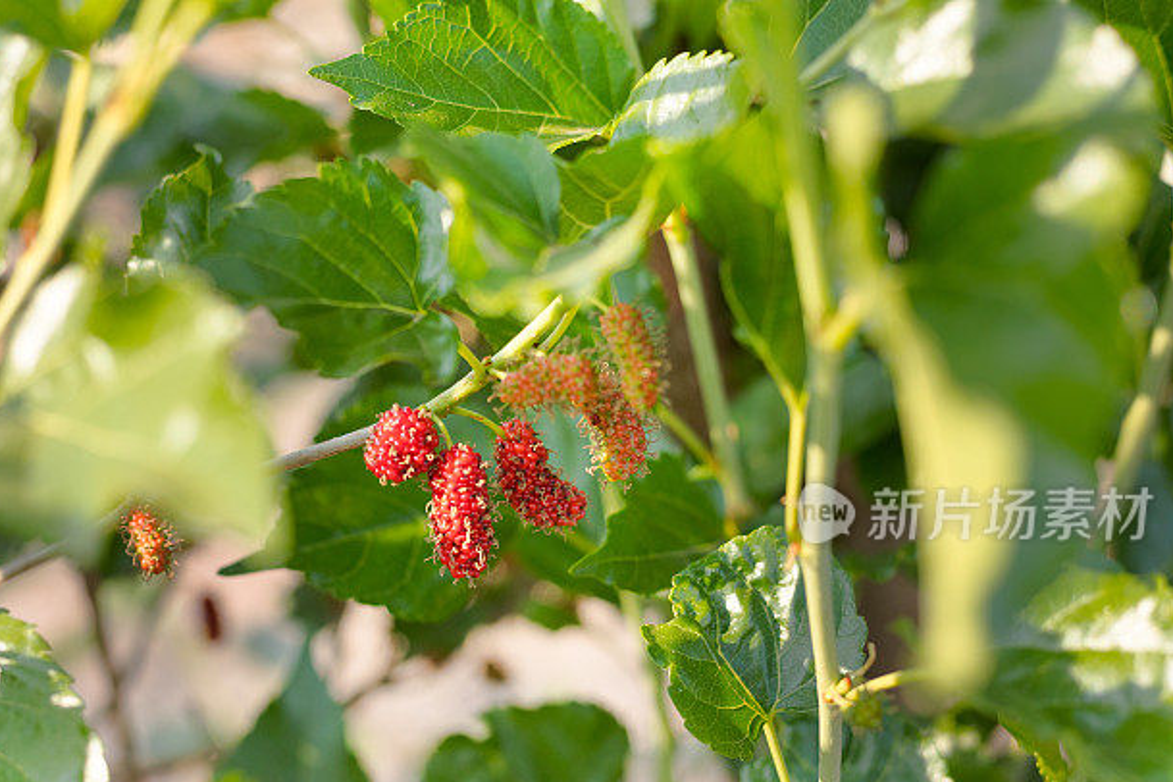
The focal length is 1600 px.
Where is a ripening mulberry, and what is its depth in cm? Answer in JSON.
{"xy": [461, 513], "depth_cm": 27.1}
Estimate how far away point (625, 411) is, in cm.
29.1
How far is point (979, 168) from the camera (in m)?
0.195
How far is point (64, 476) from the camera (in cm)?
20.0
